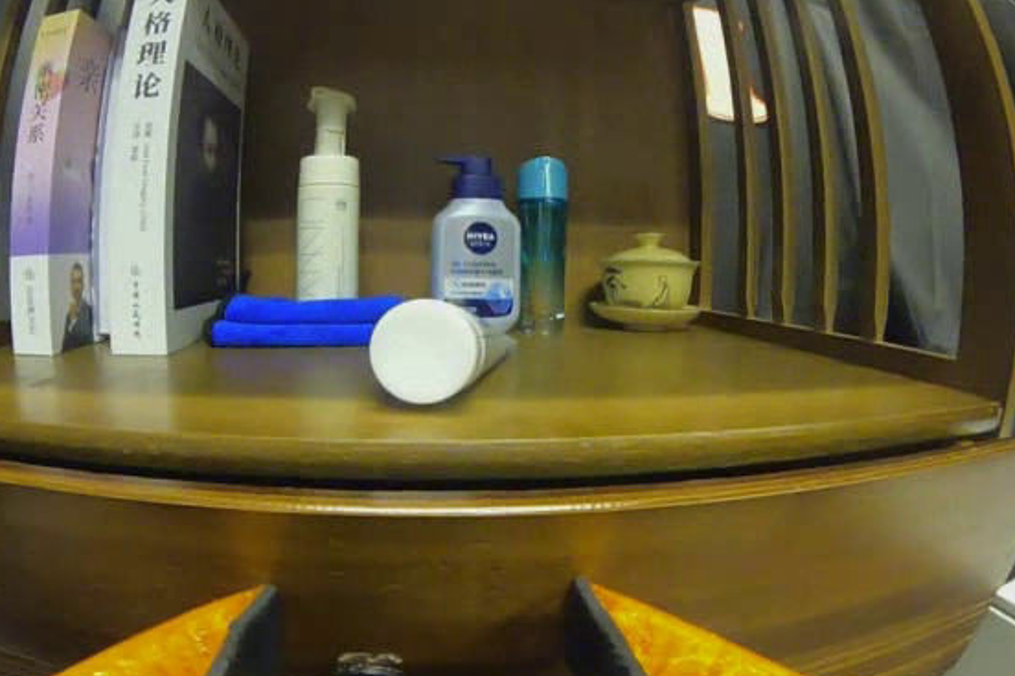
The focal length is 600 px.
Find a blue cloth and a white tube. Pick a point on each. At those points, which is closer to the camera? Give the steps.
Blue cloth: pixel (249, 309), depth ~ 34.6 cm
White tube: pixel (438, 349), depth ~ 20.5 cm
Comparison: 20.5 < 34.6
Closer to the camera: white tube
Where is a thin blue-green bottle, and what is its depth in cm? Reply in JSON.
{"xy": [543, 171], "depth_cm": 39.9}
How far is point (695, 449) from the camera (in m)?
0.167
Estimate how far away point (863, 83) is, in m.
0.249
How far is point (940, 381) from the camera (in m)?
0.221
